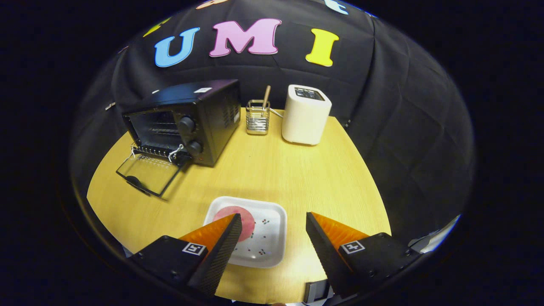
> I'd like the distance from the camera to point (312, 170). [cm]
35.0 cm.
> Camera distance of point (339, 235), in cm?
8.6 cm.
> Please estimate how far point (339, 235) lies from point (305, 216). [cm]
17.6 cm.
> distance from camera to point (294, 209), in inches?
10.3 in.
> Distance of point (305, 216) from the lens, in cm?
25.1 cm.
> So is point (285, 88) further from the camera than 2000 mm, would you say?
No.
